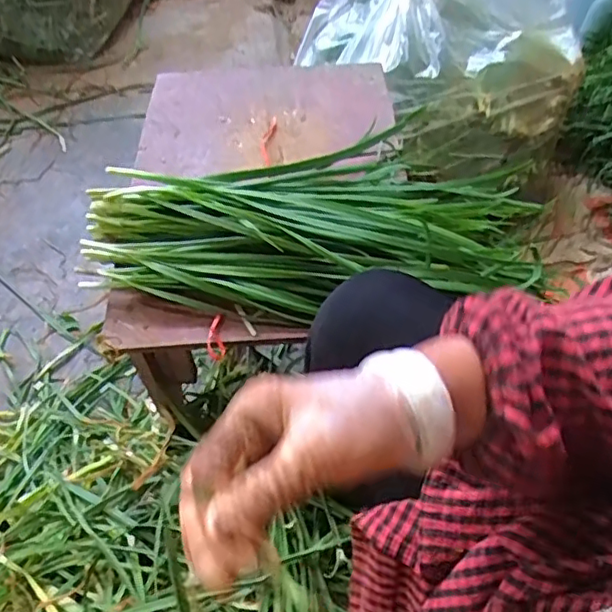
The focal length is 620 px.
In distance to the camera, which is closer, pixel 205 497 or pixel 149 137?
pixel 205 497

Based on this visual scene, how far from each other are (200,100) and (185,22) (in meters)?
0.725

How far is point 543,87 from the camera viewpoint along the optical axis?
1.020 metres

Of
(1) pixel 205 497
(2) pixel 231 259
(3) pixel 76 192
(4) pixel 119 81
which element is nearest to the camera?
(1) pixel 205 497

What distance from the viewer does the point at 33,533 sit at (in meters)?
0.731

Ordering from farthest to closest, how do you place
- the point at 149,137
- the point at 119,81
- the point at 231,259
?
1. the point at 119,81
2. the point at 149,137
3. the point at 231,259

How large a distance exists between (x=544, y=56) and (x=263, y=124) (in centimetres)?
52.5

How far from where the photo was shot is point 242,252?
0.597 meters

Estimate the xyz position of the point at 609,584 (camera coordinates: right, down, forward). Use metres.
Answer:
(0.163, 0.150, 0.331)

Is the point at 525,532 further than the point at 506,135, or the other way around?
the point at 506,135

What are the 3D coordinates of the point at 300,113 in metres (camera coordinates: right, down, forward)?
(-0.007, -0.243, 0.778)

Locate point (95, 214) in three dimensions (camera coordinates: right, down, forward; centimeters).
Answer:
(-21.5, -9.3, 62.9)

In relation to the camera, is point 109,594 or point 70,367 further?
point 70,367

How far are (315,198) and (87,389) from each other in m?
0.494

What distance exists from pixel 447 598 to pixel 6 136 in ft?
3.939

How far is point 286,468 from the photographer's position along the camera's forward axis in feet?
0.919

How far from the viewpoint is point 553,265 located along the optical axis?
1.048m

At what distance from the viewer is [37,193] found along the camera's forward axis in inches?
45.47

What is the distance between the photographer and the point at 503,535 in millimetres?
379

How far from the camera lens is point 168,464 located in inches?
26.28

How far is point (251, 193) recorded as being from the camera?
2.057 feet

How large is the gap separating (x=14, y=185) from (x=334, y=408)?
1078 mm

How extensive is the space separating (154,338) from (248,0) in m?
1.122
